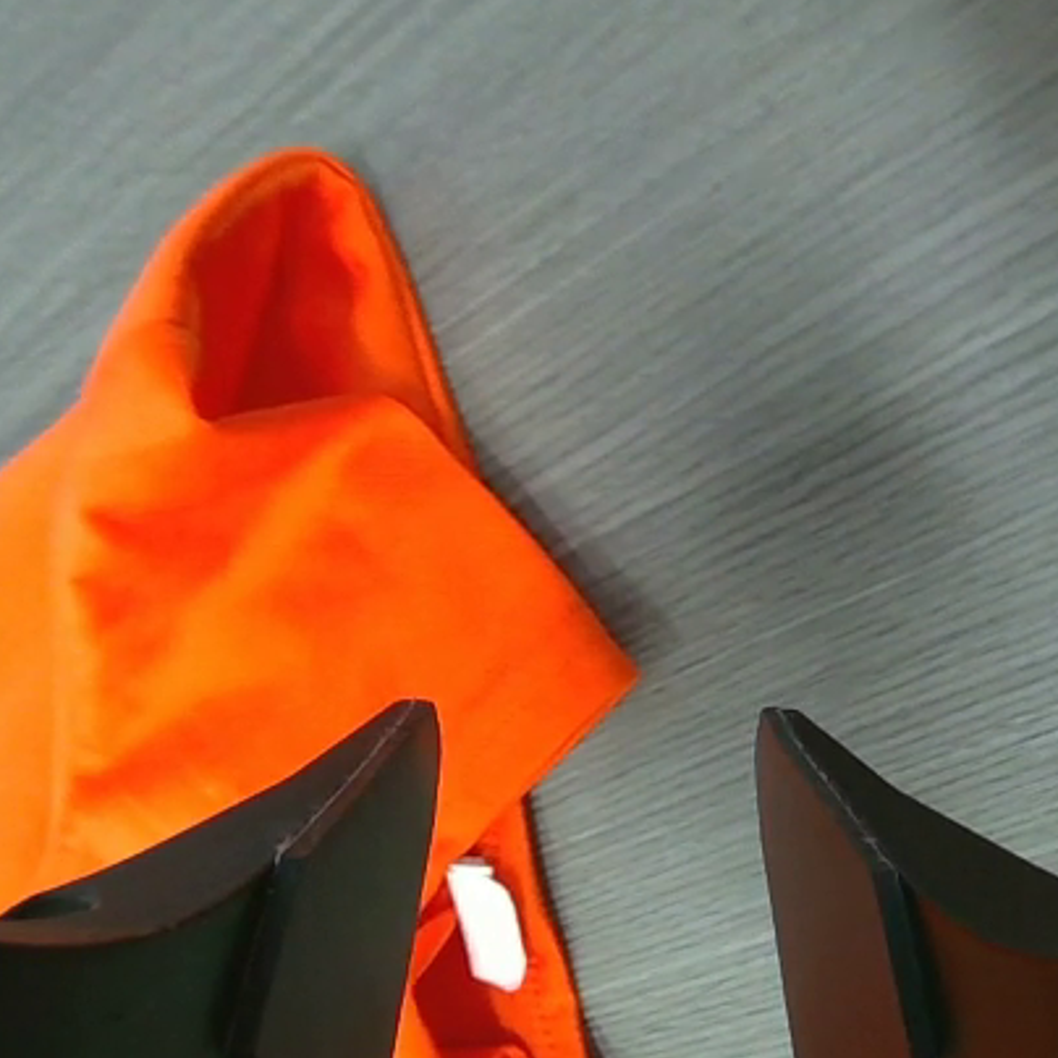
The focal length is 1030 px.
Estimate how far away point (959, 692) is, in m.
0.17
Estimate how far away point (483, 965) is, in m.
0.21
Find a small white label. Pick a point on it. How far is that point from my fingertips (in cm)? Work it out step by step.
Where the fingertips would meet: pixel (589, 730), depth ≈ 14.9 cm
Small white label: pixel (491, 933), depth ≈ 21.0 cm
Forward = object depth - fingertip depth = 21.0 - 14.9 = 6.1 cm
Right of the fingertips ≈ -2.1 cm
Down from the fingertips ≈ 4.9 cm
Straight-line distance = √(forward² + right² + down²) = √(6.1² + (-2.1)² + 4.9²) = 8.1 cm
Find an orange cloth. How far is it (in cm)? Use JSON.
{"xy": [252, 548], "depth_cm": 20.1}
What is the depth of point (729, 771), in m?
0.19
